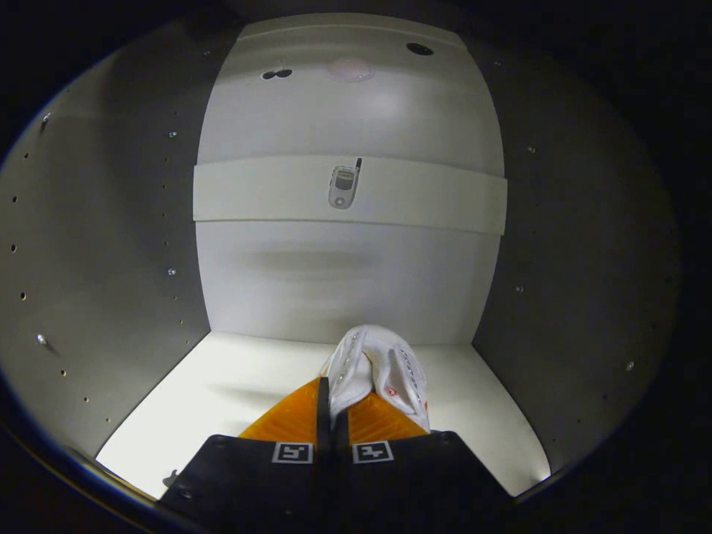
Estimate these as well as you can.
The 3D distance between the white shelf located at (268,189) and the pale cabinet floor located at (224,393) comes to twenty-three centimetres.
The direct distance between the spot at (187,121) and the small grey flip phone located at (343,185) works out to twenty centimetres.
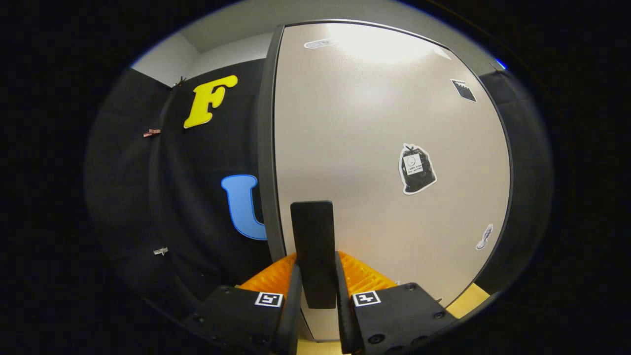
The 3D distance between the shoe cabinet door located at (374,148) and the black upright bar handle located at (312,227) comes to ten centimetres.
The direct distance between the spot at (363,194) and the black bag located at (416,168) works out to seven centimetres.
